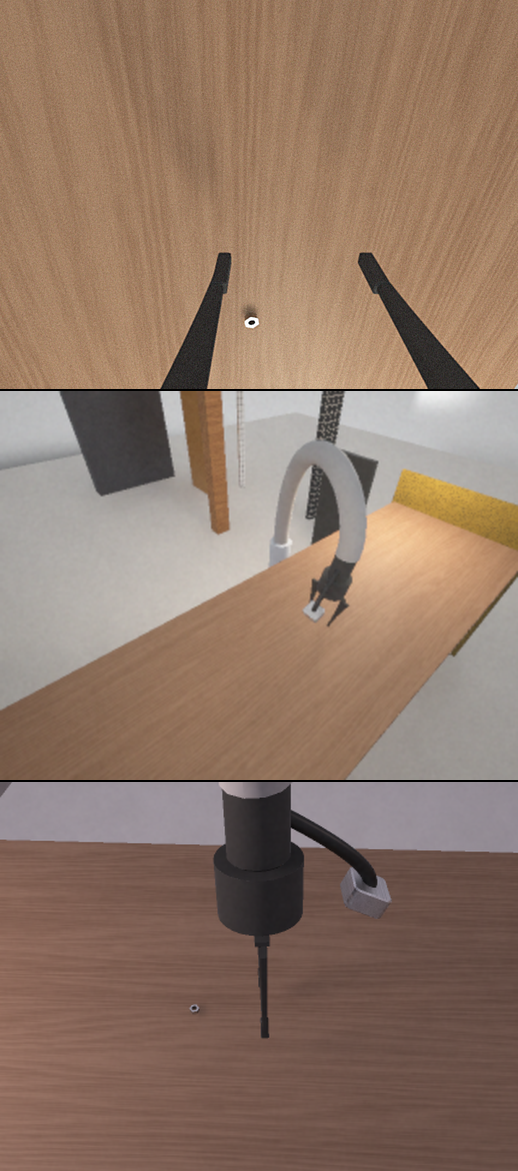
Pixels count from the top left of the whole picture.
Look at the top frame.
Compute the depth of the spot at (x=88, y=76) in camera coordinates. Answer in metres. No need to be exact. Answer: Looks like 0.12 m.
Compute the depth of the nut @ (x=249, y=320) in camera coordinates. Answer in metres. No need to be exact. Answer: Looks like 0.20 m.
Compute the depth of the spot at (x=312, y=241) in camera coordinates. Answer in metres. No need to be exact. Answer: Looks like 0.18 m.
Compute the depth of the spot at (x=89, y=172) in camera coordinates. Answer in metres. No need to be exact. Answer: Looks like 0.14 m.
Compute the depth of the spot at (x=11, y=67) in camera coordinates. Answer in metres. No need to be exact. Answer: Looks like 0.12 m.
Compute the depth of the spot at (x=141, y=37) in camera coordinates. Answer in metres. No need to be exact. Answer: Looks like 0.12 m.
